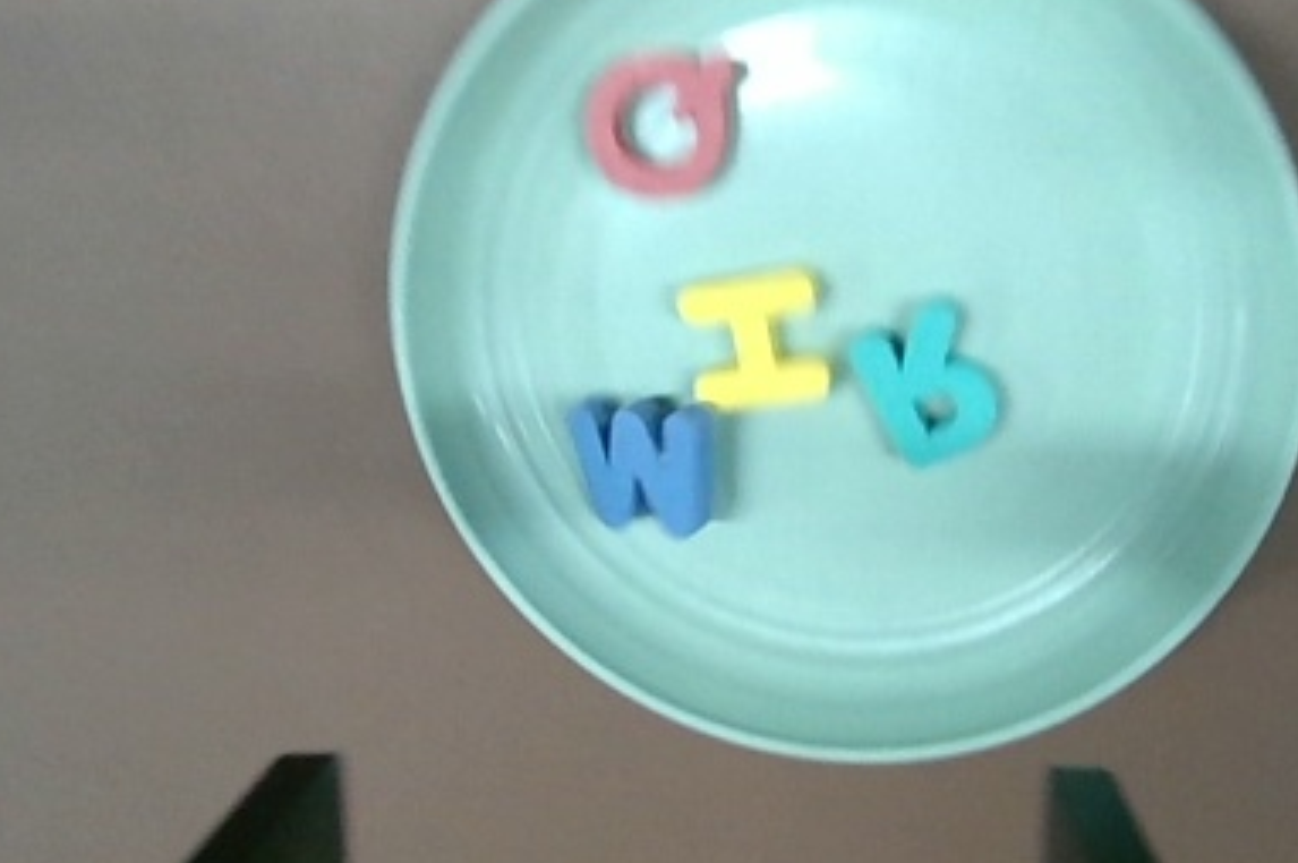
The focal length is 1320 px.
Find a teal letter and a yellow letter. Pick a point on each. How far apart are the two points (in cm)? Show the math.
Teal letter: pixel (929, 389), depth ~ 29.2 cm
Yellow letter: pixel (762, 341), depth ~ 29.8 cm
Difference in the image plane ~ 3.8 cm
Depth difference = 29.8 - 29.2 = 0.6 cm
Total distance = sqrt(difference in the image plane**2 + depth difference**2) = sqrt(3.8**2 + 0.6**2) = 3.8 cm
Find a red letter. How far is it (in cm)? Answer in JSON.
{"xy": [667, 127], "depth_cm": 29.7}
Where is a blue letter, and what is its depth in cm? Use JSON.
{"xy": [650, 463], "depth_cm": 31.0}
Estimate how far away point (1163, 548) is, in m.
0.29
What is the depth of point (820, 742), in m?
0.31
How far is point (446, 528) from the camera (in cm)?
33.8
